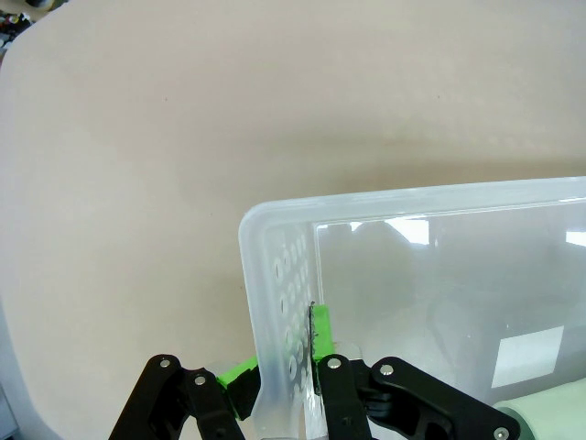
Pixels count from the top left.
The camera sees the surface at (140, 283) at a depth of 233 millimetres.
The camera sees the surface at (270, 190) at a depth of 210 millimetres.
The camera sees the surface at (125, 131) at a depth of 224 millimetres.
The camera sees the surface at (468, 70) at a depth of 181 millimetres.
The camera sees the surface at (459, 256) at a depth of 181 millimetres.
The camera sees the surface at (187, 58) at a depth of 212 millimetres.
